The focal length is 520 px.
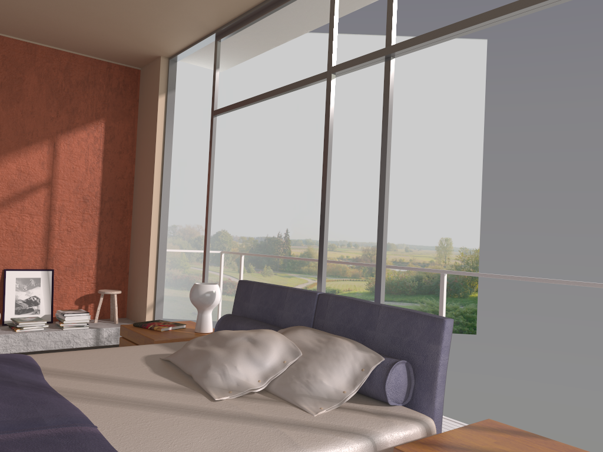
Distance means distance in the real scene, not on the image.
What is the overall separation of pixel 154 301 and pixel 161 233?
2.41ft

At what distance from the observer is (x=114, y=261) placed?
5894 millimetres

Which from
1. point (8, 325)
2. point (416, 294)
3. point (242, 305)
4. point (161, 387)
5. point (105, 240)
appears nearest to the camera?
point (161, 387)

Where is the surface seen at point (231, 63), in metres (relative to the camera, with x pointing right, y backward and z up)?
(-0.78, -5.76, 1.79)

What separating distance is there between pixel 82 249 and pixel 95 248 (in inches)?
5.2

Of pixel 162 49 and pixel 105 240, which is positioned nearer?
pixel 162 49

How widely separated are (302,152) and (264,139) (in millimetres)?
1763

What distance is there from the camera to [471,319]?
2216 cm

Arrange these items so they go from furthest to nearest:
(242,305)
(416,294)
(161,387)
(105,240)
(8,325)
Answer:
(416,294) → (105,240) → (8,325) → (242,305) → (161,387)

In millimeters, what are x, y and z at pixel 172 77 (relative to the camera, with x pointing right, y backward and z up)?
(-1397, -5668, 1608)

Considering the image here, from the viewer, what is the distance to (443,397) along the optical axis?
2.19m

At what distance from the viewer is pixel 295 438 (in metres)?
1.75

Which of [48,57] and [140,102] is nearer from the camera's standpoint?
[48,57]

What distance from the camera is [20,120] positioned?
530 centimetres

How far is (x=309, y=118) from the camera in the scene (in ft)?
74.2

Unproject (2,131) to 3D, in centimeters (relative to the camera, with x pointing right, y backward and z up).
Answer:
(-298, -520, 94)

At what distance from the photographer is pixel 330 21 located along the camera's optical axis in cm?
356

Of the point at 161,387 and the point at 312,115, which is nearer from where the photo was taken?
the point at 161,387

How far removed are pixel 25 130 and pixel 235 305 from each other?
3.37 meters

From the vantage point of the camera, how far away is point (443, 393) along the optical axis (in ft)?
7.19

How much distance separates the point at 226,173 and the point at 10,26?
57.9 ft

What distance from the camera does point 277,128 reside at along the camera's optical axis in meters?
22.6

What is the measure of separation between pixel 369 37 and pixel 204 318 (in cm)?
2129
